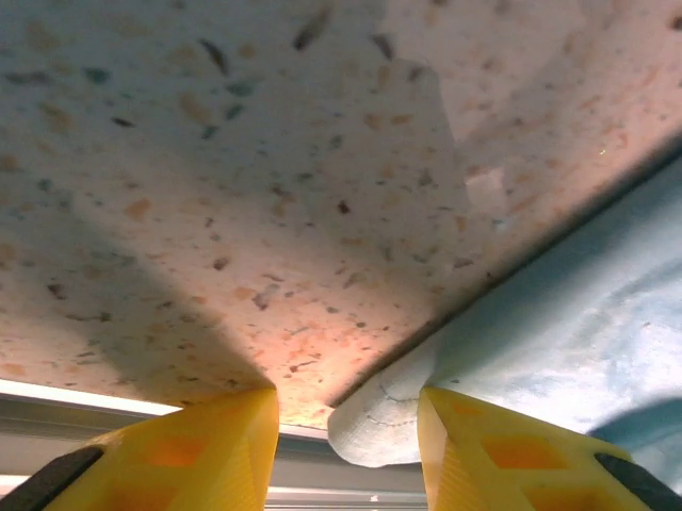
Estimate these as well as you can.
Between pixel (356,76) and pixel (521,383), the one that comes first in depth is pixel (356,76).
The z-distance from the camera to pixel (140,397) is 8 centimeters.
The distance from the camera to pixel (433,334) is 9 centimeters.
